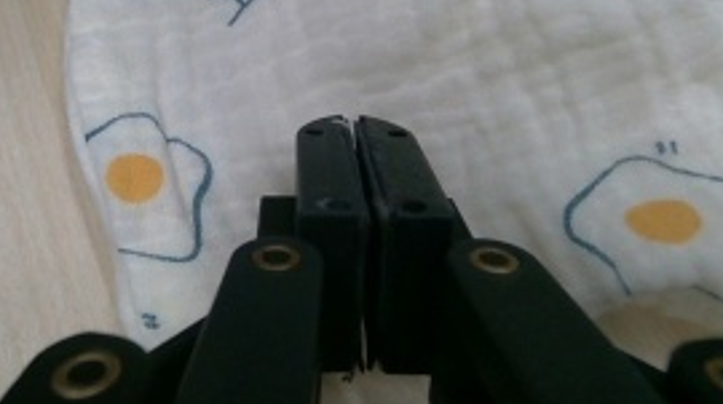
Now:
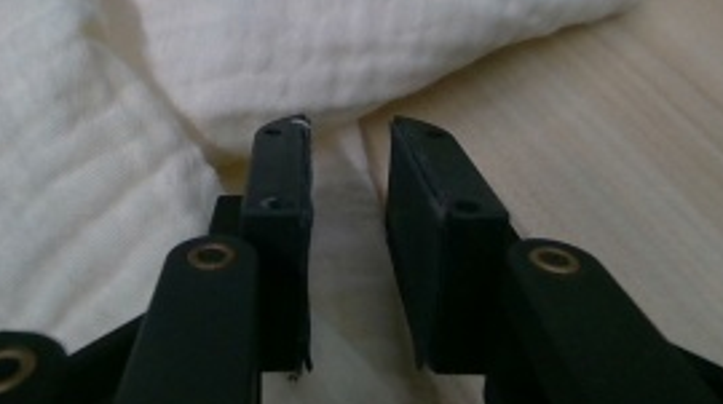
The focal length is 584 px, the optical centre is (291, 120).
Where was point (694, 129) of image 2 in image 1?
out of view
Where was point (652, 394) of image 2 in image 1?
on the gripper
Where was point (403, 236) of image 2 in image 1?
on the gripper
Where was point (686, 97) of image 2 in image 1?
out of view
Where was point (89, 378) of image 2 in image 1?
on the gripper
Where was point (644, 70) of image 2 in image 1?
out of view
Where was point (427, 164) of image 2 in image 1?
on the gripper
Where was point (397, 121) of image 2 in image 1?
on the gripper
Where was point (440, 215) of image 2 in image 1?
on the gripper
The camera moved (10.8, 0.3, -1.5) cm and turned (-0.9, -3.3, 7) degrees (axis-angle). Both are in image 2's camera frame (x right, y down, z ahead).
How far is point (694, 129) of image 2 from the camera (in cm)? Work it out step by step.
In image 1: out of view, so can't triangulate
Estimated depth ≈ 11.9 cm
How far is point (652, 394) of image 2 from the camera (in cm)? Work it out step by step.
In image 1: it moves with the camera, so can't triangulate
Estimated depth ≈ 4.9 cm
